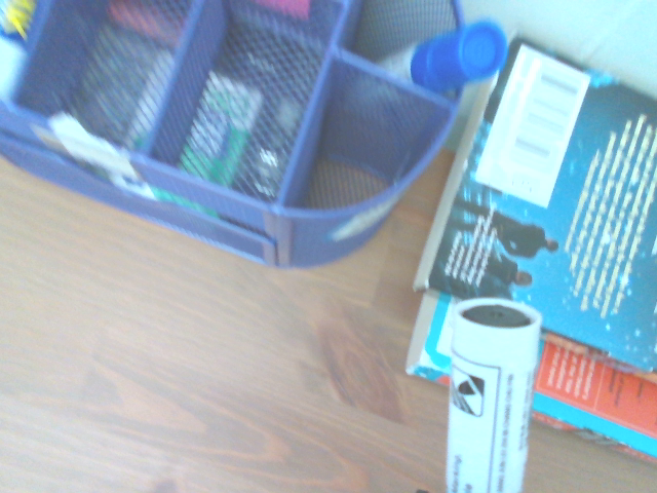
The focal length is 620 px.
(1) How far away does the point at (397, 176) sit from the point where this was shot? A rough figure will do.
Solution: approx. 0.30 m
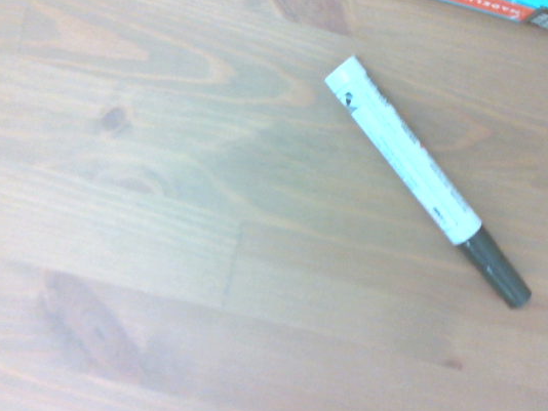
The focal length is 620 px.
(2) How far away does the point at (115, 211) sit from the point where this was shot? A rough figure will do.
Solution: approx. 0.30 m
